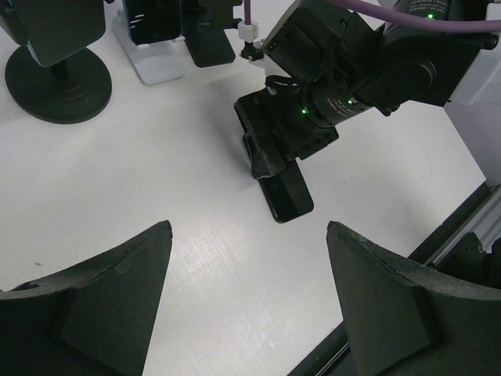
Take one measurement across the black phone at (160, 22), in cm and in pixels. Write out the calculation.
True size ≈ 6.7 cm
Opposite edges: (127, 22), (180, 22)
Size in the image = 180 - 127 = 53 px
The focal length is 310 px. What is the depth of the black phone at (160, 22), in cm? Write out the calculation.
Depth = focal length × true size / size in the image = 310 × 6.7 / 53 = 39.2 cm
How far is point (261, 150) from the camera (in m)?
0.370
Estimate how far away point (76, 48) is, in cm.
27.9
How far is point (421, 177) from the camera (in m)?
0.602
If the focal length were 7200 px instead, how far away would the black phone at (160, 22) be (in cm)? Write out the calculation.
Depth = focal length × true size / size in the image = 7200 × 6.7 / 53 = 910.2 cm
